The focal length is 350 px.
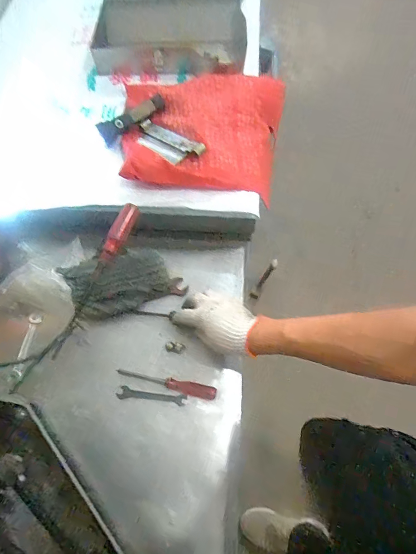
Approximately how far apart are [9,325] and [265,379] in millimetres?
591

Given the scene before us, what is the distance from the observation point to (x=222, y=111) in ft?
2.34

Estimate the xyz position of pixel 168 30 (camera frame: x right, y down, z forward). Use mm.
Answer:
(-100, -628, 881)

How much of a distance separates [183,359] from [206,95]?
0.55 metres

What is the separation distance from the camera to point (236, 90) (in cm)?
74.0

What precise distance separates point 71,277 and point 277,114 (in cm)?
56.6

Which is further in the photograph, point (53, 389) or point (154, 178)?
point (154, 178)

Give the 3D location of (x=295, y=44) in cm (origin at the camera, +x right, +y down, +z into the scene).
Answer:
(23.6, -62.4, 92.8)

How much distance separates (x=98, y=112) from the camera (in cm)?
78.4

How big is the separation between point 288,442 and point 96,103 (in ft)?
3.06

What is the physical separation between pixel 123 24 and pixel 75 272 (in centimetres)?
70.4

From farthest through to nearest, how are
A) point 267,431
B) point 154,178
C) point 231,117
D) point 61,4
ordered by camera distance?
point 61,4, point 267,431, point 231,117, point 154,178

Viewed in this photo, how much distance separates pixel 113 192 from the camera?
722 mm

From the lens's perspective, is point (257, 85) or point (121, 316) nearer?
point (121, 316)

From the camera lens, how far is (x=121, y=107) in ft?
2.52

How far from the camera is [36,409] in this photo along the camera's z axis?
557 mm

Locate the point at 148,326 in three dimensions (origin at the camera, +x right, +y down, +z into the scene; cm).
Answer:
(-10.7, 9.0, 62.5)

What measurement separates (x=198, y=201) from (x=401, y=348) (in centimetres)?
43.0

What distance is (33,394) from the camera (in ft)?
1.86

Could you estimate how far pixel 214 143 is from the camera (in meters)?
0.69

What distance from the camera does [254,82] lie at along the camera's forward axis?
760 millimetres

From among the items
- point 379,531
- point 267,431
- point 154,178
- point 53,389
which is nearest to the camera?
point 379,531
